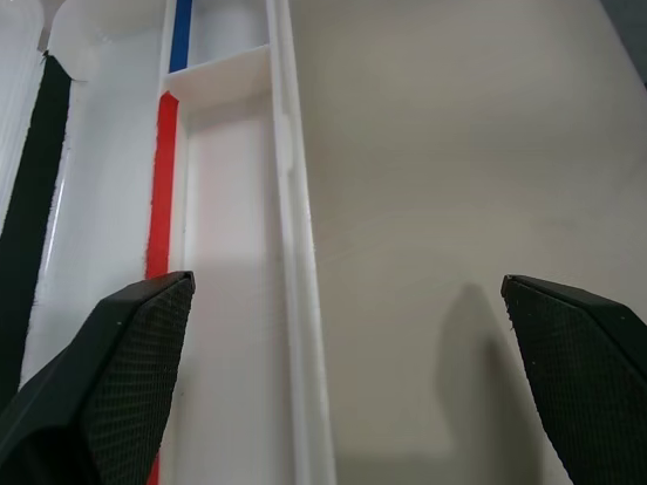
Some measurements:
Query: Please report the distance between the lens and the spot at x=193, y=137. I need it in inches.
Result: The camera is 5.5 inches from the spot at x=193, y=137.
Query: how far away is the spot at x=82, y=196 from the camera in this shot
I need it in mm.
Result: I'd say 135 millimetres.
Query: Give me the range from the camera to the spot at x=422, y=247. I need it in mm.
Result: Approximately 115 millimetres.
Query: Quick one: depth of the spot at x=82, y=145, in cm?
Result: Somewhere near 14.4 centimetres.
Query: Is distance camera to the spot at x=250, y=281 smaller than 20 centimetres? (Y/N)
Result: Y
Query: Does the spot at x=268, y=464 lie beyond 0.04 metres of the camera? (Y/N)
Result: Y
